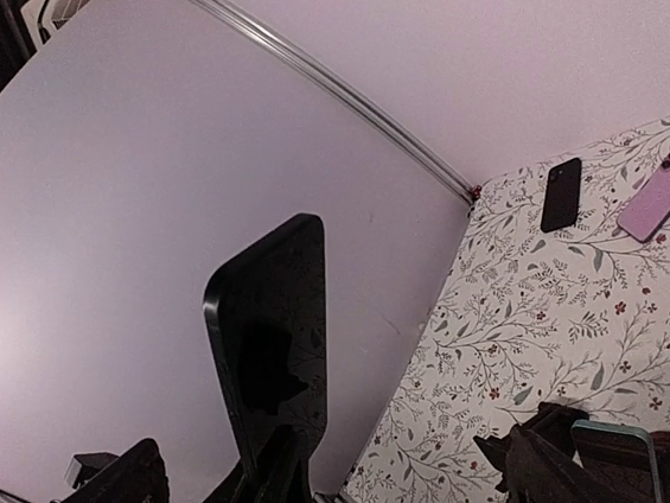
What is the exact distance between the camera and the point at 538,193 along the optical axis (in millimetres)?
665

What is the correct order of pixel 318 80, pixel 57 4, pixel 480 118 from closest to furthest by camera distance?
pixel 480 118
pixel 318 80
pixel 57 4

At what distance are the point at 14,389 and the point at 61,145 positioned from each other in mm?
436

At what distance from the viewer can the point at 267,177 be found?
73.9cm

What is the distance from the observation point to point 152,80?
26.15 inches

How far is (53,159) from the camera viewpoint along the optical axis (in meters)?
0.58

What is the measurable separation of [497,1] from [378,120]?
0.39 metres

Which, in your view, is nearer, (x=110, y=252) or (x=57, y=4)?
(x=110, y=252)

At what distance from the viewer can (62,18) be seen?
67.97 inches

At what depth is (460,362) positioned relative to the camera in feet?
2.00

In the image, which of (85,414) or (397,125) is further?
(397,125)

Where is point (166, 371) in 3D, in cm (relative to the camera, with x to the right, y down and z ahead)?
(-28.7, 20.5, 62.9)

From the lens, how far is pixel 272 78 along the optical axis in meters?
0.76

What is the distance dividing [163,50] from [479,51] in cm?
58.5

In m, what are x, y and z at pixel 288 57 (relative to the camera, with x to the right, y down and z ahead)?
(-0.095, -0.401, 0.768)

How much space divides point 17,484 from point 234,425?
2.356 ft

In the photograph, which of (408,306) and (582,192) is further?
(408,306)

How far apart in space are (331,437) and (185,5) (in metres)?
0.93

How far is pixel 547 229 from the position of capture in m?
0.59

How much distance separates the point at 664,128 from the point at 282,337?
0.64m

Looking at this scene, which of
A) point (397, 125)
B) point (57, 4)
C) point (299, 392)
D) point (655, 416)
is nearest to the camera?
point (299, 392)

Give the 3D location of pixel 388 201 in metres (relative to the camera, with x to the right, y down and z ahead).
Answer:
(0.112, -0.106, 0.839)

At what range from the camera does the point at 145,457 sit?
0.276 feet
